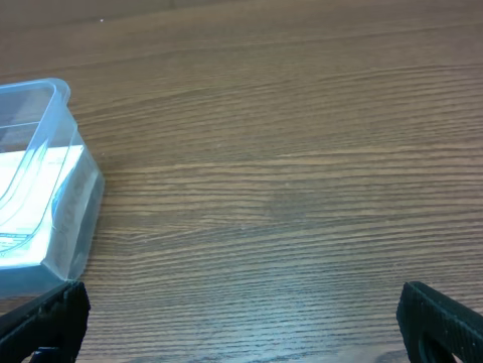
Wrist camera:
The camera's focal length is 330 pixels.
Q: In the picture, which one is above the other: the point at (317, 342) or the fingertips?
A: the fingertips
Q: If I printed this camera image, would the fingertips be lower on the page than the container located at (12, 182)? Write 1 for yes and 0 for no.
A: 1
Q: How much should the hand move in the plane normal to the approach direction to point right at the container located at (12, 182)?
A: left by 15.9 cm; down by 2.4 cm
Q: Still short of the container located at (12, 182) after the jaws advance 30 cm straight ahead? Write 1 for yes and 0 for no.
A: 0
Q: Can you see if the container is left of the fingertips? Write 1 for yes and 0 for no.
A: 1
